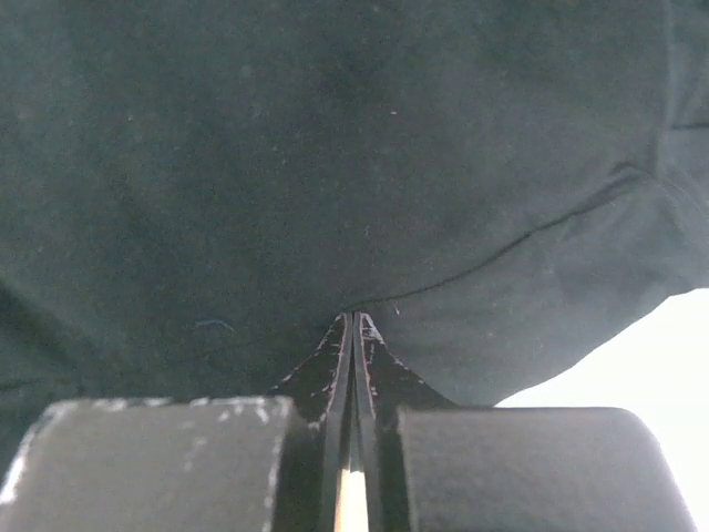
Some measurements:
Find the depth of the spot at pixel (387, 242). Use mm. Approx. 149 millimeters
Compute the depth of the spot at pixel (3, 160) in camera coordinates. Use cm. Approx. 11.2 centimeters
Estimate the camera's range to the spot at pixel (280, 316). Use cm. Approx. 14.5 centimeters
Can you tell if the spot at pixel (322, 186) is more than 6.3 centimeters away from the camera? Yes
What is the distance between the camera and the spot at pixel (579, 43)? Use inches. Approx. 5.8 inches
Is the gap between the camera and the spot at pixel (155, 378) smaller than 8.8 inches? Yes
